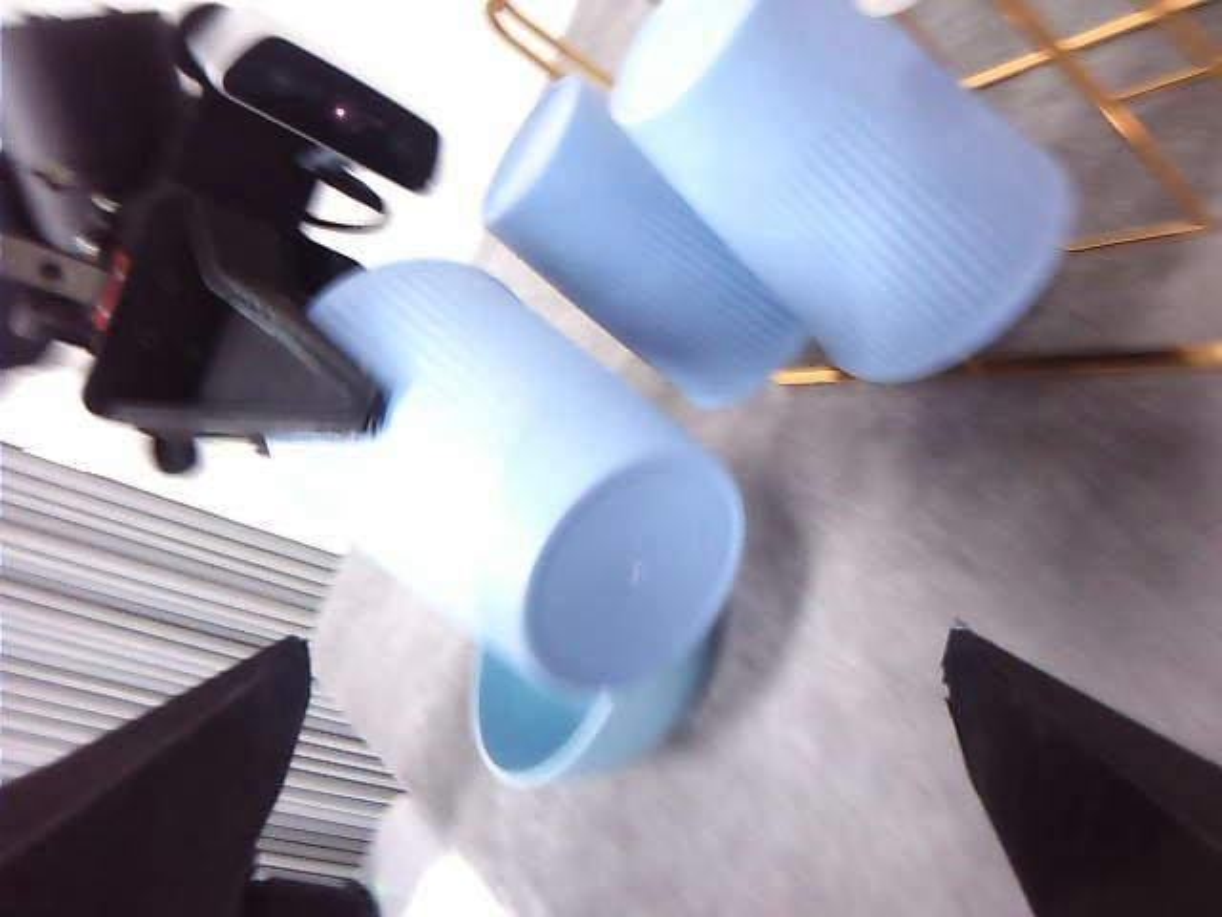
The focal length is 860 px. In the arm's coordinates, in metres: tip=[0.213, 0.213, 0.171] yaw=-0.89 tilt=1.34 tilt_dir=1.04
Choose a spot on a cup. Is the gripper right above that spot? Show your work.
Cup: pixel (537, 518)
Spot straight below the gripper: (1199, 873)
Error right in the image ≈ -0.040 m
Error up in the image ≈ 0.056 m
Image right, in the arm's axes = (cos(yaw), sin(yaw)) = (cos(-0.89), sin(-0.89)) = (0.629, -0.777)
Image up, in the arm's axes = (-sin(yaw), cos(yaw)) = (0.777, 0.629)
Move = error right × image right + error up × image up = -0.040 × (0.629, -0.777) + 0.056 × (0.777, 0.629) = (0.018, 0.066) m
Goal = tip + move = (0.213, 0.213) + (0.018, 0.066) = (0.231, 0.279) m
Length of the move = √(0.018² + 0.066²) = 0.068 m
Lined up (within 0.02 m)? 0.068 ≥ 0.02, so no
